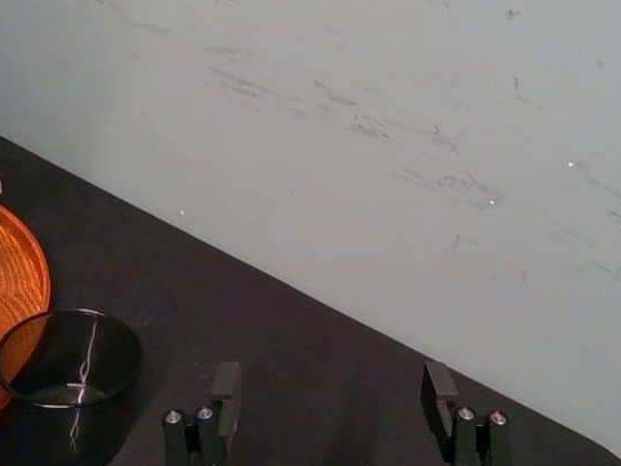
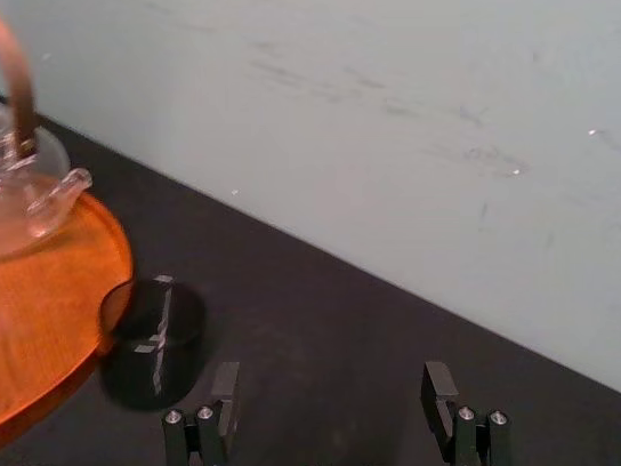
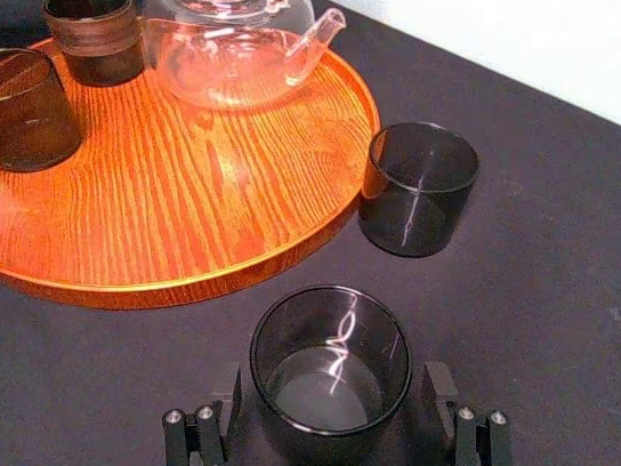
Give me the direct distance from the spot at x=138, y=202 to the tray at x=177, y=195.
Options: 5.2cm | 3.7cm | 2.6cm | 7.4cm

2.6cm

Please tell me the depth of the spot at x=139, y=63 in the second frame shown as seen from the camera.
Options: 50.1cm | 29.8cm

50.1cm

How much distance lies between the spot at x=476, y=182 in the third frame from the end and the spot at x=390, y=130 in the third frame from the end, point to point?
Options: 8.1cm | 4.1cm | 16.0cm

8.1cm

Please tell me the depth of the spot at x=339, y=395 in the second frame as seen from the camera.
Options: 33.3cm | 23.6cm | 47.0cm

33.3cm

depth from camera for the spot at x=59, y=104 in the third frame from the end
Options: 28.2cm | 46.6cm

46.6cm

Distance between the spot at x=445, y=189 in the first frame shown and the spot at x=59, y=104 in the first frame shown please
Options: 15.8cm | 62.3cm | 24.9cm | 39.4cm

39.4cm

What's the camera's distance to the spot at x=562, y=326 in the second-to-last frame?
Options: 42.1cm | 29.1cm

42.1cm

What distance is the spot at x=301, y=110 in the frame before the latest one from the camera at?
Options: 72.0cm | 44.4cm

44.4cm

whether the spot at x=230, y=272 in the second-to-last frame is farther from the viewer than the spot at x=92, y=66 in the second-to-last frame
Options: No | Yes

No

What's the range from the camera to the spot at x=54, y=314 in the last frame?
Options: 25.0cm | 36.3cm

25.0cm

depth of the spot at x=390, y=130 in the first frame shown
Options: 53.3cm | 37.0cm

37.0cm

